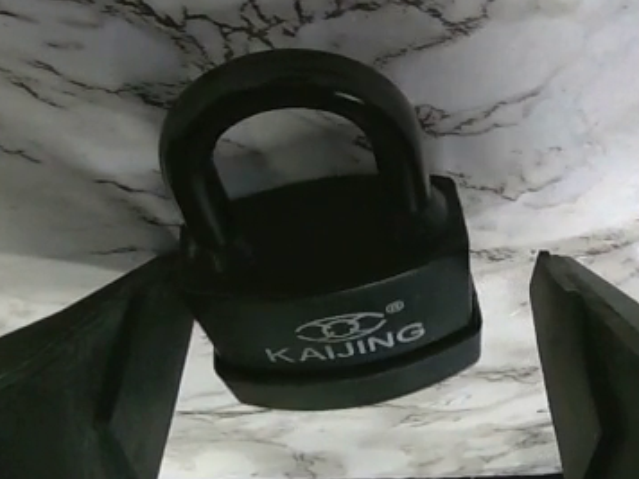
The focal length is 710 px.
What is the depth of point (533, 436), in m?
0.33
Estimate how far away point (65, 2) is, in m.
0.09
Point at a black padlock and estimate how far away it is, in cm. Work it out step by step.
Pixel: (332, 295)
Edge pixels: (187, 252), (459, 201)
Apparent span = √((459 − 187)² + (252 − 201)²) = 277 px
True span ≈ 4.9 cm
Distance from the camera = focal length × true span ÷ apparent span = 710 × 4.9 ÷ 277 = 12.6 cm
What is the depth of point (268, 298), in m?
0.12
